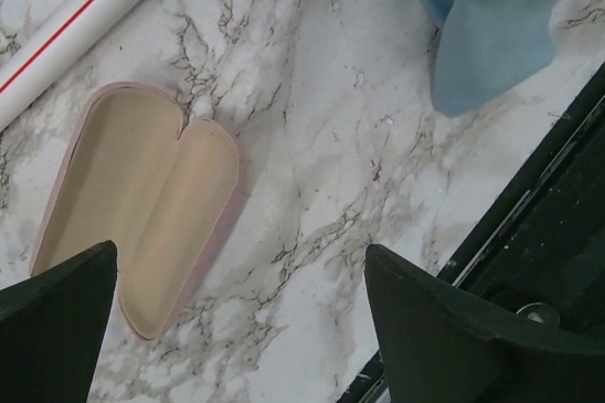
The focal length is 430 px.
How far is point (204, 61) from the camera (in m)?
0.265
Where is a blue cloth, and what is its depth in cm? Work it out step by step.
Pixel: (492, 20)
Endpoints: (431, 18), (550, 36)
Apparent span = √((550 − 431)² + (36 − 18)²) = 120 px
Actual span ≈ 6.3 cm
Depth = focal length × actual span / apparent span = 430 × 6.3 / 120 = 22.6 cm
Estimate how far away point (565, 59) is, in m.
0.241
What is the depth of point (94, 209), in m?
0.293
